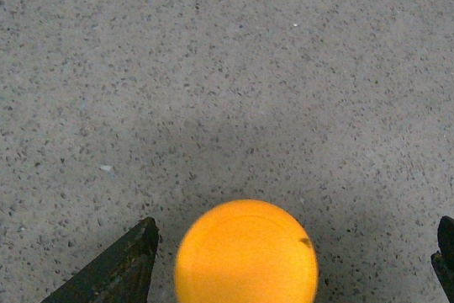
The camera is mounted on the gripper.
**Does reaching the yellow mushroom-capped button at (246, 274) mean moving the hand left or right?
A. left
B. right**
A.

